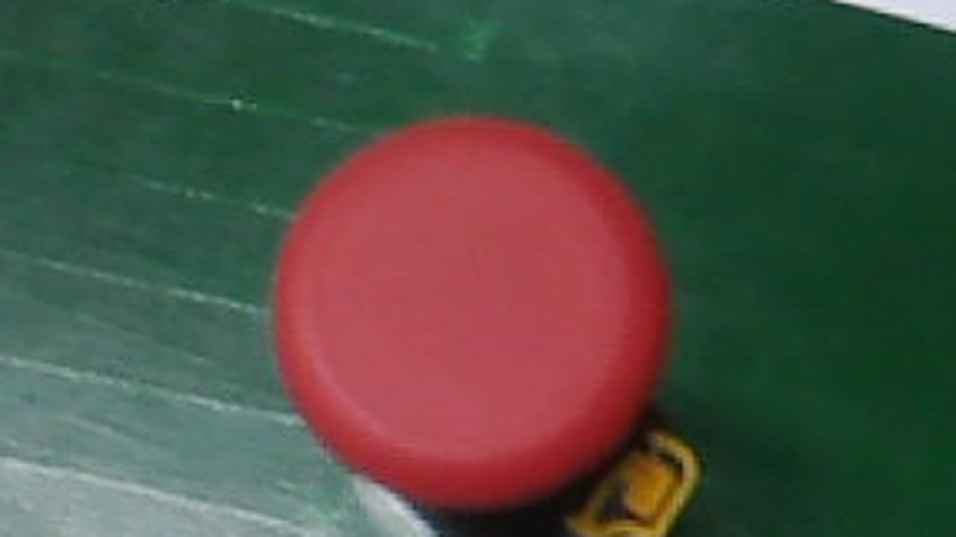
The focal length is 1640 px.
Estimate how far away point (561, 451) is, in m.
0.156
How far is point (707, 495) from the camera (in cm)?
22.7
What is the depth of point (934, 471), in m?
0.227
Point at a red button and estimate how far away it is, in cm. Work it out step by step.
Position in the image: (471, 278)
Edges: (473, 118), (473, 508)
Apparent size = 508 - 118 = 390 px
Real size ≈ 3.9 cm
Depth = focal length × real size / apparent size = 1640 × 3.9 / 390 = 16.4 cm
